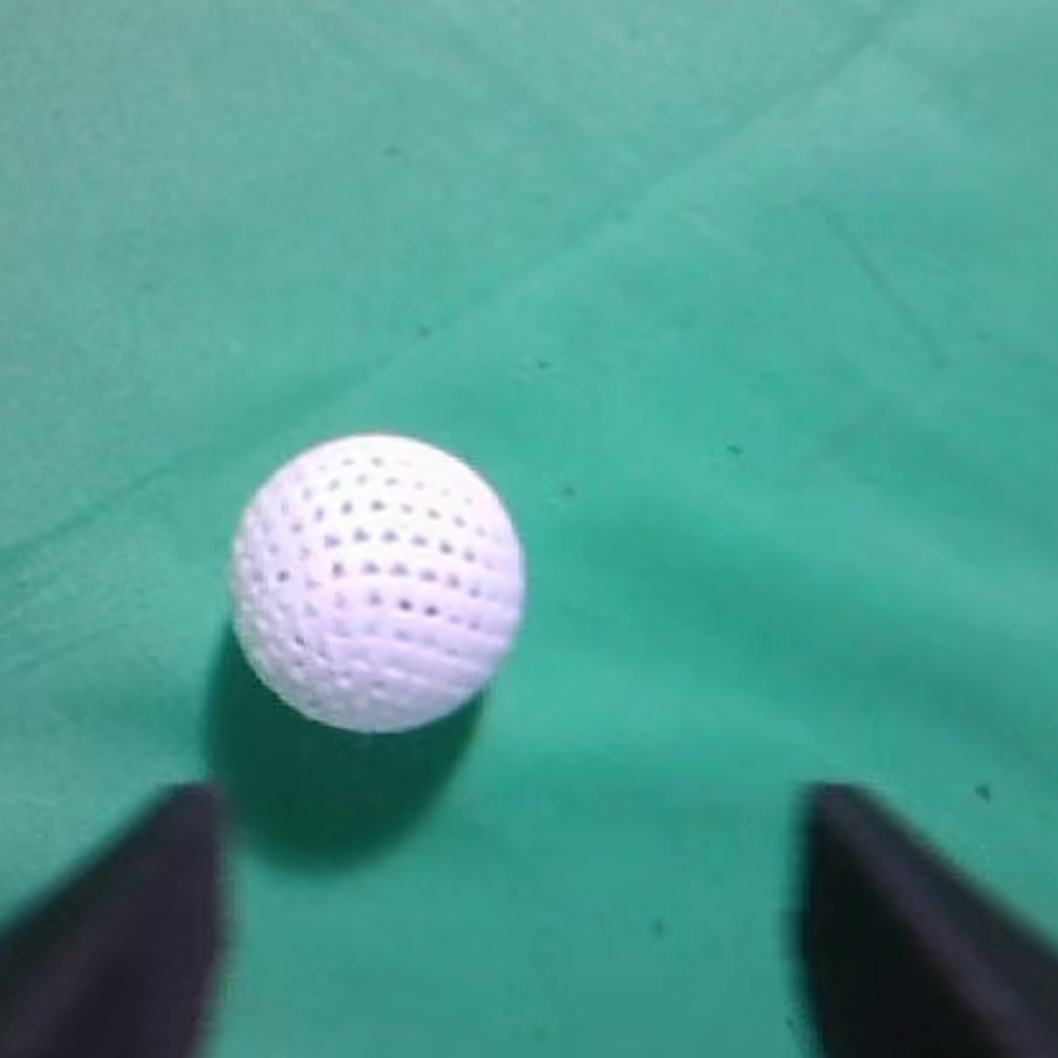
Input: I need the width of the ball. Answer in m.
Output: 0.038 meters
